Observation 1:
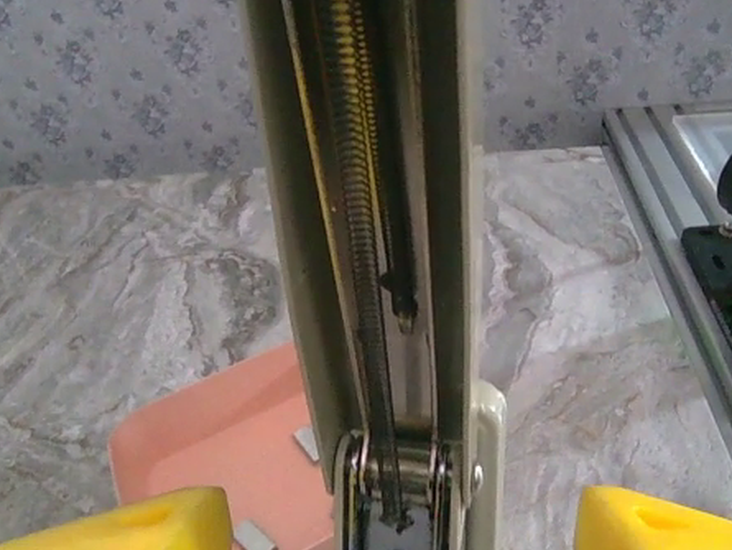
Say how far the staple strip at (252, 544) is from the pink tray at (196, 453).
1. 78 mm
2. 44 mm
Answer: 1.
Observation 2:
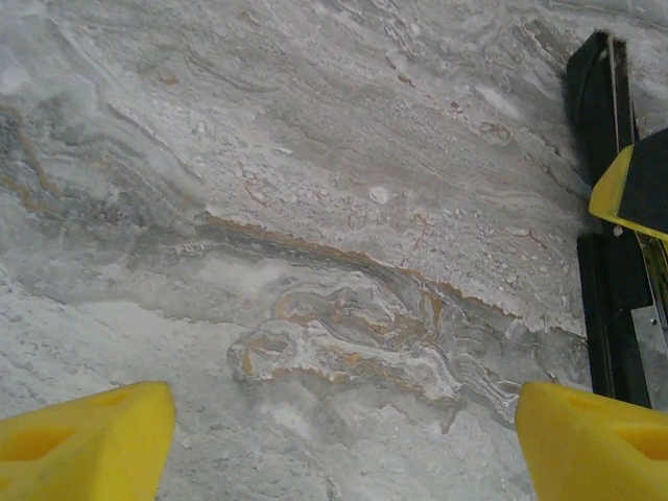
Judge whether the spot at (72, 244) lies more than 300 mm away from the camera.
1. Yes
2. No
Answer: 2.
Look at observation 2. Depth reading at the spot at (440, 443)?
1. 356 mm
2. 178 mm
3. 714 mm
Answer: 2.
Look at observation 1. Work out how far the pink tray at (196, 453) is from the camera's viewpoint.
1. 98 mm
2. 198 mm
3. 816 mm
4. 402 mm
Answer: 4.
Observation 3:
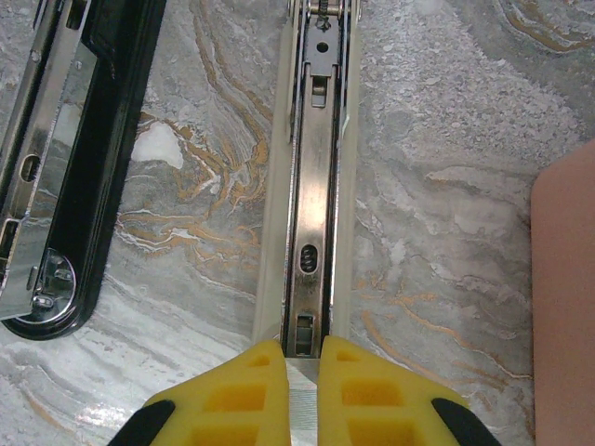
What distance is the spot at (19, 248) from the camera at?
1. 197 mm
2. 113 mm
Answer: 2.
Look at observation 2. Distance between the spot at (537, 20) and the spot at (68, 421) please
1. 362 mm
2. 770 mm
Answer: 1.
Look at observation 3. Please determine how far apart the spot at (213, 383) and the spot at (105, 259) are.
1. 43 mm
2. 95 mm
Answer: 2.
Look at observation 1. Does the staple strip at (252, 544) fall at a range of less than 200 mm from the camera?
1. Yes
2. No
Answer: 2.
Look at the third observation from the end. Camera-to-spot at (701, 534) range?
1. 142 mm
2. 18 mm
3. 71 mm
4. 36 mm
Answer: 3.
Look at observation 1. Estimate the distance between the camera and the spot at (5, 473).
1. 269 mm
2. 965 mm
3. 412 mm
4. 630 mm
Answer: 3.
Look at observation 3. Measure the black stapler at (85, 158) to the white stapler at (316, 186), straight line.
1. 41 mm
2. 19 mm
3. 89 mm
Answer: 3.
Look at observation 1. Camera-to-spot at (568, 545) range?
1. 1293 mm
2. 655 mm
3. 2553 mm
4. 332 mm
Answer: 4.
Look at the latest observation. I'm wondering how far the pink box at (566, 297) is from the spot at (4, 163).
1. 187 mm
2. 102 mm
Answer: 1.
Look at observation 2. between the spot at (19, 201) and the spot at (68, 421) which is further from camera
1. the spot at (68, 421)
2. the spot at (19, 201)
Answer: 2.
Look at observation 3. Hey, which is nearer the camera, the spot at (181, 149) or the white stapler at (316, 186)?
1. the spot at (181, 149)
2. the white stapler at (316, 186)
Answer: 2.
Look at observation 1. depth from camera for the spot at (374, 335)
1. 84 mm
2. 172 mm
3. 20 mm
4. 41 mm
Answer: 1.
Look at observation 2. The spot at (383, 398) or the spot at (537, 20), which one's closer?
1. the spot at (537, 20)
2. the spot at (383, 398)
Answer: 2.
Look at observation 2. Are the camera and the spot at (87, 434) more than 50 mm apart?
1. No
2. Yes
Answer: 2.
